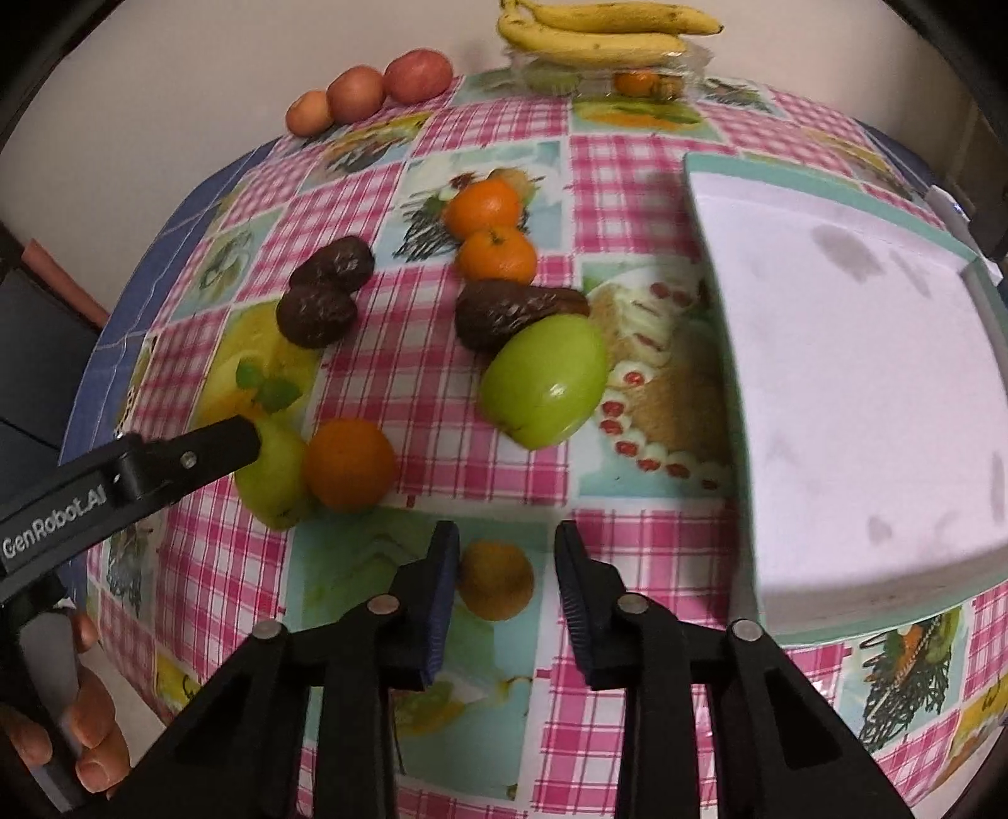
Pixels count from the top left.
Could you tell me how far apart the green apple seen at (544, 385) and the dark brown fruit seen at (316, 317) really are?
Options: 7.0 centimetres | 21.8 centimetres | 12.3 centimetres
12.3 centimetres
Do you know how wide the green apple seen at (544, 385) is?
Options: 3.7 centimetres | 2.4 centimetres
3.7 centimetres
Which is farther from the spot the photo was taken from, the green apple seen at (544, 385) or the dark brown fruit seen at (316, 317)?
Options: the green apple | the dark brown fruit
the dark brown fruit
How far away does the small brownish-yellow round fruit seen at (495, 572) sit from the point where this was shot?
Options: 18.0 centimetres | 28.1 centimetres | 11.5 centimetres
11.5 centimetres
